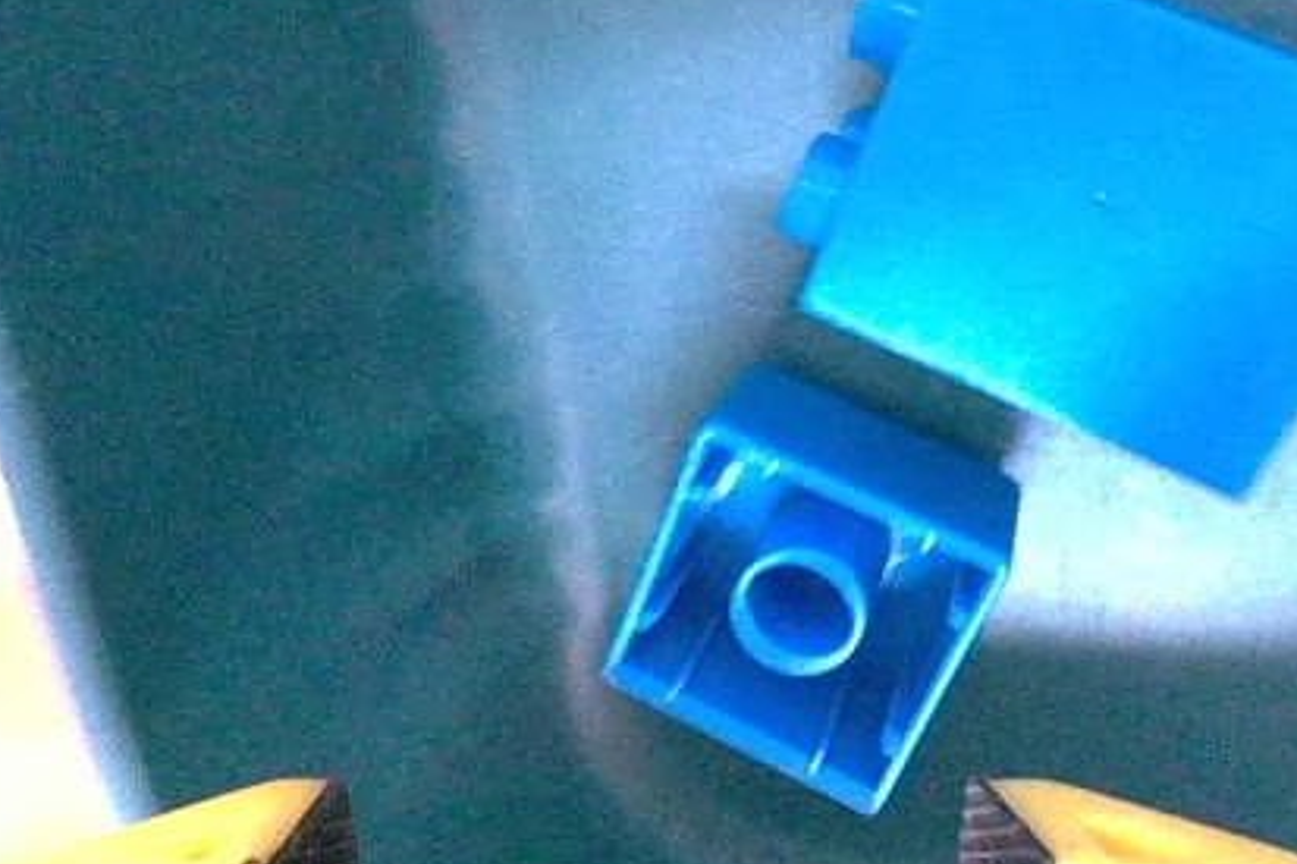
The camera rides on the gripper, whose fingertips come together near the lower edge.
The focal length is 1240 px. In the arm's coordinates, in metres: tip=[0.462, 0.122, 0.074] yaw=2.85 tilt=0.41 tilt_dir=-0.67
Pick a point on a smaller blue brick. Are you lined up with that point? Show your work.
Smaller blue brick: at (811, 620)
Spot straight below the gripper: (785, 635)
Offset right in the image ≈ 0.002 m
Offset up in the image ≈ 0.001 m
Image right, in the arm's axes = (cos(yaw), sin(yaw)) = (cos(2.85), sin(2.85)) = (-0.958, 0.287)
Image up, in the arm's axes = (-sin(yaw), cos(yaw)) = (-0.287, -0.958)
Move = offset right · image right + offset up · image up = 0.002 · (-0.958, 0.287) + 0.001 · (-0.287, -0.958) = (-0.002, 0.000) m
Goal = tip + move = (0.462, 0.122) + (-0.002, 0.000) = (0.460, 0.122) m
Distance to move = √((-0.002)² + 0.000²) = 0.002 m
Lined up (within 0.02 m)? 0.002 < 0.02, so yes
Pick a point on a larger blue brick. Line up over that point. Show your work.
Larger blue brick: at (1125, 205)
Spot straight below the gripper: (785, 635)
Offset right in the image ≈ 0.028 m
Offset up in the image ≈ 0.046 m
Image right, in the arm's axes = (cos(yaw), sin(yaw)) = (cos(2.85), sin(2.85)) = (-0.958, 0.287)
Image up, in the arm's axes = (-sin(yaw), cos(yaw)) = (-0.287, -0.958)
Move = offset right · image right + offset up · image up = 0.028 · (-0.958, 0.287) + 0.046 · (-0.287, -0.958) = (-0.040, -0.036) m
Goal = tip + move = (0.462, 0.122) + (-0.040, -0.036) = (0.422, 0.086) m
Distance to move = √((-0.040)² + (-0.036)²) = 0.054 m
Lined up to begin with (within 0.02 m)? 0.054 ≥ 0.02, so no
